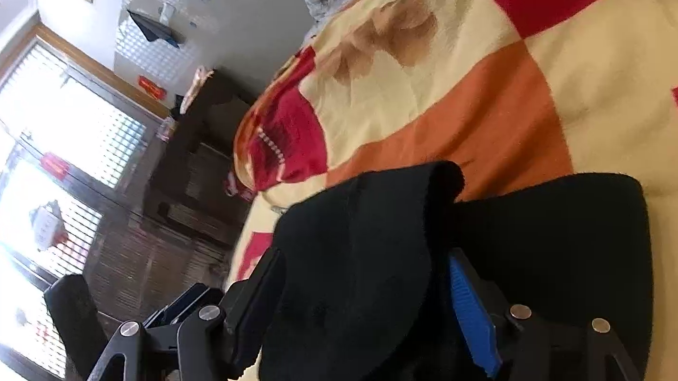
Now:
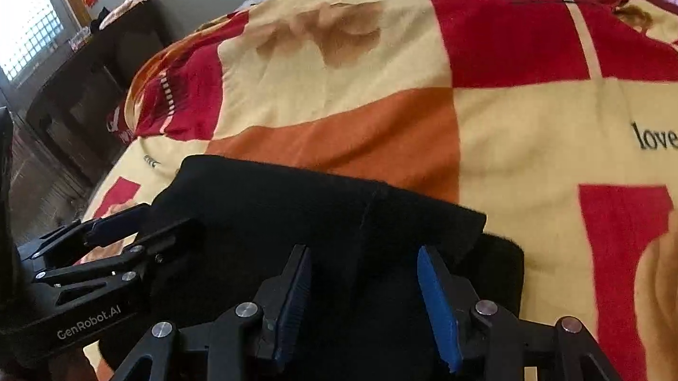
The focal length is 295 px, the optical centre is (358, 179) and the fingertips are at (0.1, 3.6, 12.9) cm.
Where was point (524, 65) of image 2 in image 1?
out of view
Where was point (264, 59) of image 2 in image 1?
[345, 83]
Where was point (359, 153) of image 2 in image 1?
[465, 134]
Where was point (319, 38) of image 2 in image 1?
[384, 45]
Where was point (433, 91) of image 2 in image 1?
[506, 50]
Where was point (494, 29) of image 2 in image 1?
out of view
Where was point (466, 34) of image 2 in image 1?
out of view
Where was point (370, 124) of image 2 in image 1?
[464, 104]
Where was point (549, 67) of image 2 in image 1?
out of view
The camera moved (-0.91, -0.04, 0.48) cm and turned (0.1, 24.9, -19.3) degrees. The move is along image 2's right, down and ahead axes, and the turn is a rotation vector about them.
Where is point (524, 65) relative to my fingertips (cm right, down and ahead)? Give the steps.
Match in image 1: out of view, so can't triangulate
Depth ~ 20.2 cm
Right of the camera ~ 13.6 cm
Down from the camera ~ -9.3 cm
Offset = (right, down, depth) - fingertips = (13.6, -9.3, 20.2) - (0.1, 3.6, 12.9) = (13.5, -12.9, 7.3) cm
Between the fingers? no
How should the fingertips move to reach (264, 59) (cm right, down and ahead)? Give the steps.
Match in image 1: (345, 83)
Lens distortion: too large to triangulate
Depth ~ 29.2 cm
Right of the camera ~ -10.3 cm
Down from the camera ~ -13.1 cm
Offset = (right, down, depth) - fingertips = (-10.3, -13.1, 29.2) - (0.1, 3.6, 12.9) = (-10.4, -16.7, 16.3) cm
Between the fingers? no
